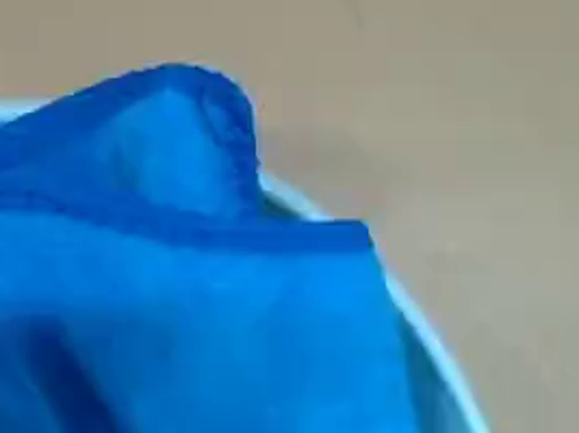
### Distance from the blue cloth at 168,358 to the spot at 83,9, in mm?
Looks like 100 mm.

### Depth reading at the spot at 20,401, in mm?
That's 117 mm.

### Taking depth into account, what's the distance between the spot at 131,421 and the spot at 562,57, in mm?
They're about 139 mm apart.

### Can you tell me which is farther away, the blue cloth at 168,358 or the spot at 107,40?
The farther one is the spot at 107,40.

